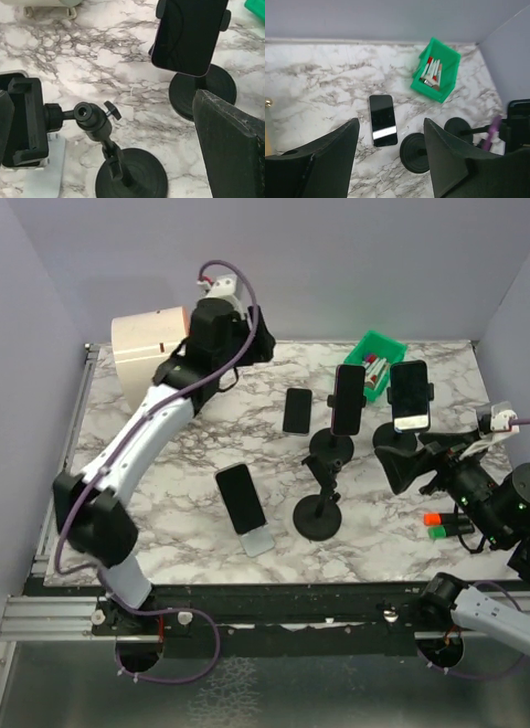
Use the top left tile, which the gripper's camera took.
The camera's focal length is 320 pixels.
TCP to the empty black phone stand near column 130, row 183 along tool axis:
8 cm
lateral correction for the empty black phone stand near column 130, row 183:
right
